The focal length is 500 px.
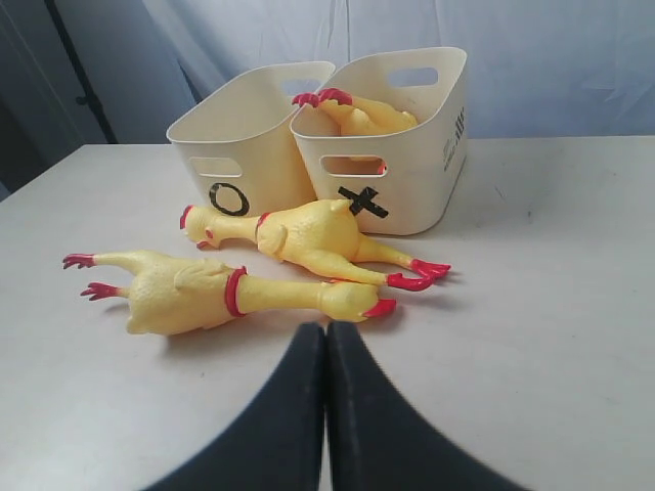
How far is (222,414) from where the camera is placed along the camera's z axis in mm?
462

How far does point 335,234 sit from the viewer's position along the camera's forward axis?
544 mm

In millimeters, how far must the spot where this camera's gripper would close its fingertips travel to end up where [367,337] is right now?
385

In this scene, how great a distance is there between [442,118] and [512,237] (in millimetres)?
153

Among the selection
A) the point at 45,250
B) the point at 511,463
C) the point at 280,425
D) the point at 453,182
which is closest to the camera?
the point at 280,425

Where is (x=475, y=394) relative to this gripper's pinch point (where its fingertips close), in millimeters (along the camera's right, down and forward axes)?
(124, 109, 299)

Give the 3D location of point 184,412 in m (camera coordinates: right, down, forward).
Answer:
(-0.132, 0.176, 0.475)

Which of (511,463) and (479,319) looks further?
(479,319)

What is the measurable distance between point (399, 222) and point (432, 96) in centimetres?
22.9

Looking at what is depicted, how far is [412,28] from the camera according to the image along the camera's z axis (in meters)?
0.830

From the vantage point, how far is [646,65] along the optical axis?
2.361 feet

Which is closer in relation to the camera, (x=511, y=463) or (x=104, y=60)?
(x=511, y=463)

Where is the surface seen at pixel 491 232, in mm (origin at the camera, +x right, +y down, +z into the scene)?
(188, 10, 575)

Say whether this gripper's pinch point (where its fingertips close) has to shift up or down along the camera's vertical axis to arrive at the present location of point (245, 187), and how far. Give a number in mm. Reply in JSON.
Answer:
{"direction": "up", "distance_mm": 78}

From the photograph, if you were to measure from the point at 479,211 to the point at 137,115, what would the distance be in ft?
3.538

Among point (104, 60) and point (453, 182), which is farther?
point (104, 60)

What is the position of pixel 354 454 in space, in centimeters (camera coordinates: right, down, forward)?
(0.4, 3.0, 6.7)

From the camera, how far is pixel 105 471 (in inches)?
17.52

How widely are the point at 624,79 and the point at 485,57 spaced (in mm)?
201

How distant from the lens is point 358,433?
72 mm

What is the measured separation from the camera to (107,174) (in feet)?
3.236

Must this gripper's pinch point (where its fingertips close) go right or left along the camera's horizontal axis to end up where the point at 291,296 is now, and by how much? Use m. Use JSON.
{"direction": "left", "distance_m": 0.035}

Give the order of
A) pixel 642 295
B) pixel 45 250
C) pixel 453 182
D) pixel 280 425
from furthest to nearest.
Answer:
pixel 45 250, pixel 453 182, pixel 642 295, pixel 280 425

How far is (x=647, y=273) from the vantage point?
1.562 ft

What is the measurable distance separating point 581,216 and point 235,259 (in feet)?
1.356

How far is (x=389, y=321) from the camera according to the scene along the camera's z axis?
0.504 meters

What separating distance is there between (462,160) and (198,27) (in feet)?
2.248
